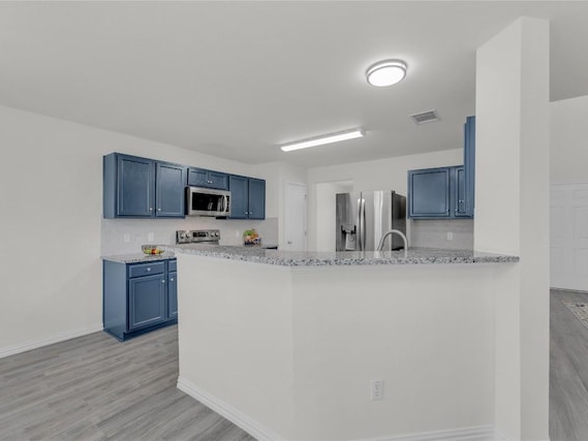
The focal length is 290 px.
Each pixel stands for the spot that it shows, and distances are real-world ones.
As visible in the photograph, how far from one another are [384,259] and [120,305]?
121 inches

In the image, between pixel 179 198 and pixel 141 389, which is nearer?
pixel 141 389

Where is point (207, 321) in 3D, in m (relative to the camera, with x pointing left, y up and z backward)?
(0.61, -0.71, -2.03)

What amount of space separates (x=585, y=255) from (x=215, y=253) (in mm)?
6322

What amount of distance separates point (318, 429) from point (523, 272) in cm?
139

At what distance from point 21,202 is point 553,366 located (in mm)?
5246

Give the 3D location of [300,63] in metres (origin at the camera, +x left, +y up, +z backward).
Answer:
(-0.04, 1.14, -2.10)

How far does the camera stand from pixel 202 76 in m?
2.29

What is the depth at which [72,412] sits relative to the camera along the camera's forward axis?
195cm

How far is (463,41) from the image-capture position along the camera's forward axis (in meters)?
1.85

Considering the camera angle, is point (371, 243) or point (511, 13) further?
point (371, 243)

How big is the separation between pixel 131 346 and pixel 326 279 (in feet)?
8.43

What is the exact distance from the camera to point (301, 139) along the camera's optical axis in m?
3.98

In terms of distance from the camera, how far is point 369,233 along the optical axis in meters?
4.34

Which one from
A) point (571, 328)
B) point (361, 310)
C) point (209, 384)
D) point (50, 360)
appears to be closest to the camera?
point (361, 310)

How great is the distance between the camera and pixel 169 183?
3949mm

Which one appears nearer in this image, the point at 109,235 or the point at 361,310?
the point at 361,310

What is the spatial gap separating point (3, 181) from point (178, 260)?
7.03ft

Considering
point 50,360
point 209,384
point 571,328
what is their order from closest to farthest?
point 209,384, point 50,360, point 571,328

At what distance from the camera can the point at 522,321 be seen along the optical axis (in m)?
1.58

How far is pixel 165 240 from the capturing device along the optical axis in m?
4.23

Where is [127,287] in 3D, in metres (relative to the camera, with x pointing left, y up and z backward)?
(1.84, -0.74, -3.18)

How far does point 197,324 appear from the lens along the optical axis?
2108 millimetres
